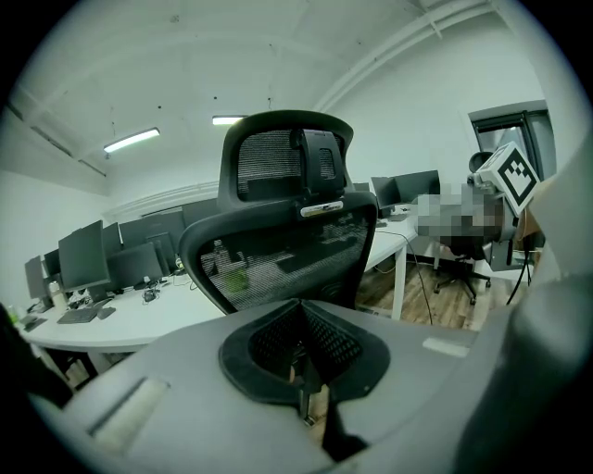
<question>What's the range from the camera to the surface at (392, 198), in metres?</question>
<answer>1.256 metres</answer>
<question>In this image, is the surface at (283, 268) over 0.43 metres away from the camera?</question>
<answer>no</answer>
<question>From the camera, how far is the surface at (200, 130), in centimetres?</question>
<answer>209.3 centimetres</answer>
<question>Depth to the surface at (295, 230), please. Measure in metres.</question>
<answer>0.271 metres</answer>
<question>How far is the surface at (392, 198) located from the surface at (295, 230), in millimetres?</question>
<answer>1443 millimetres</answer>
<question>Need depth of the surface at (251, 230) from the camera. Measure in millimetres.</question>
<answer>228 millimetres</answer>
